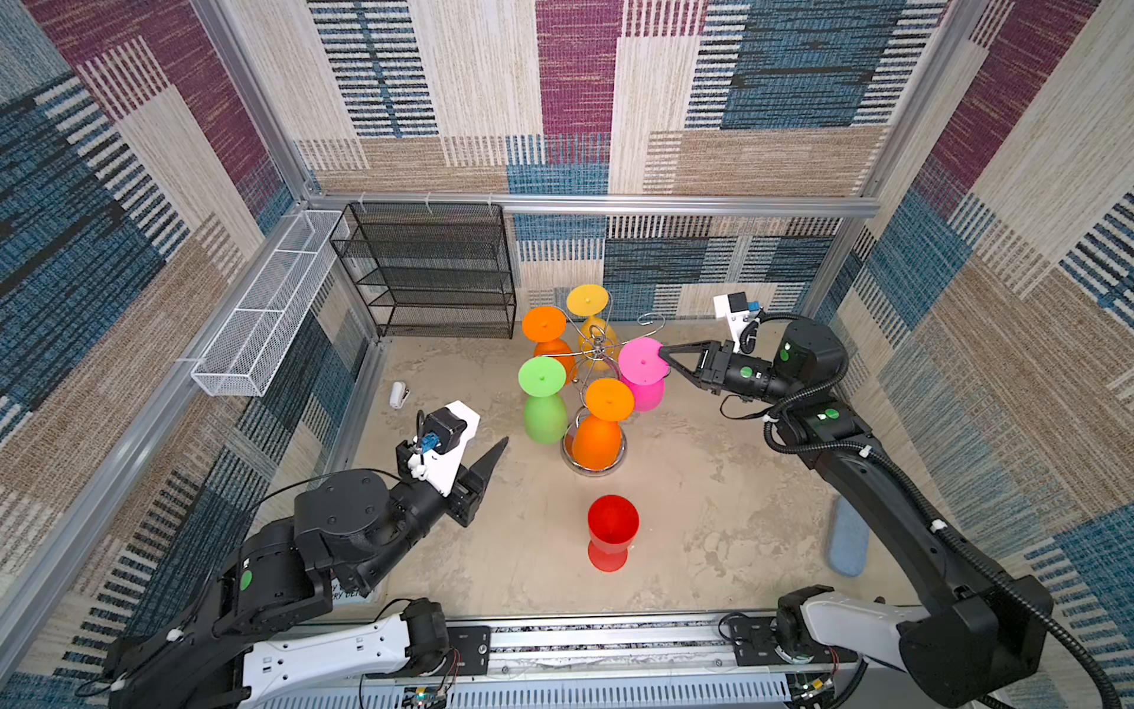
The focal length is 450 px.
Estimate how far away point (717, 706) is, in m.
0.714
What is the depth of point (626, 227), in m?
1.054
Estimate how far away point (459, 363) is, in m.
1.159
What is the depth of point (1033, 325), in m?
0.642
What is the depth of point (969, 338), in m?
0.747
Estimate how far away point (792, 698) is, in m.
0.713
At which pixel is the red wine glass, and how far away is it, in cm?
(613, 524), 79.6 cm
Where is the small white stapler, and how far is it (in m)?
(400, 392), 1.053 m
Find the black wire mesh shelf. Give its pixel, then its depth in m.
(423, 270), 1.126 m
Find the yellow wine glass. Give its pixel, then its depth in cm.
(599, 345), 74.1 cm
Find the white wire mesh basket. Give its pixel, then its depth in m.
(243, 354), 0.720 m
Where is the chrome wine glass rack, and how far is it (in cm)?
(597, 471), 96.4 cm
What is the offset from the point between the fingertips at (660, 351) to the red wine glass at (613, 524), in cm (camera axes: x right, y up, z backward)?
-6.1, -30.3, -11.8
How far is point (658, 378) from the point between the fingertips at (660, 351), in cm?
4.0
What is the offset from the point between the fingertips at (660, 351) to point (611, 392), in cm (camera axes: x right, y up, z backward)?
-7.4, -6.1, -1.0
